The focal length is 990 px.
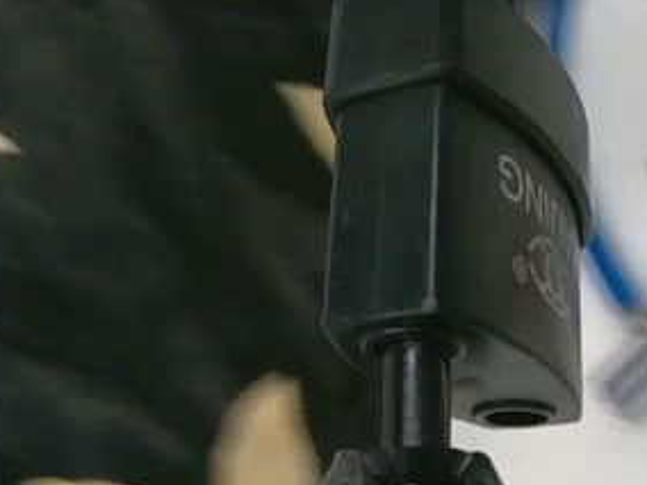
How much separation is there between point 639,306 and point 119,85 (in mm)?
223

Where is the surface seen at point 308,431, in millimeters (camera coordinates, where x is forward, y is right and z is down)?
(417, -6, 81)

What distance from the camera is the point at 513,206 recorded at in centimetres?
12.7

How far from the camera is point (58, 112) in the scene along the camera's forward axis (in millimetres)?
416

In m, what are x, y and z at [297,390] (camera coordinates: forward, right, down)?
(0.418, -0.010, 0.063)

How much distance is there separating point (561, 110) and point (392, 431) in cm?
5.3

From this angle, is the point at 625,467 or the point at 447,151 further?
the point at 625,467

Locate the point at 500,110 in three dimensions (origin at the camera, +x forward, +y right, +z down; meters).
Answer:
(0.126, 0.023, -0.017)

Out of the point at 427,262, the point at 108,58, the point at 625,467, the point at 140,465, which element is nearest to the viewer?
the point at 427,262

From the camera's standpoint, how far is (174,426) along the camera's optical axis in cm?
39.4

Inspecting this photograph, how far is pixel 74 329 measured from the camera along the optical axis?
1.320 feet

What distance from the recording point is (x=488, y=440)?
421 mm

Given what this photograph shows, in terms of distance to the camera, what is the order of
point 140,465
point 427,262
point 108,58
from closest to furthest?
1. point 427,262
2. point 140,465
3. point 108,58

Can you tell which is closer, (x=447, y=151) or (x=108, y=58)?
(x=447, y=151)

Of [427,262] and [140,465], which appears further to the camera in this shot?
[140,465]

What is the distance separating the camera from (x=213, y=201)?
0.414 m

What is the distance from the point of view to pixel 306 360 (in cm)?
42.2

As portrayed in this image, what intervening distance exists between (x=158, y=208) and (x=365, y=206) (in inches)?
11.69

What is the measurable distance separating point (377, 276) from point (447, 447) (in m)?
0.022

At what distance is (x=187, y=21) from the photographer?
0.417 m

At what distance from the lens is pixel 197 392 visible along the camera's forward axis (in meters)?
0.401

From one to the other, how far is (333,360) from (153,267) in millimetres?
86
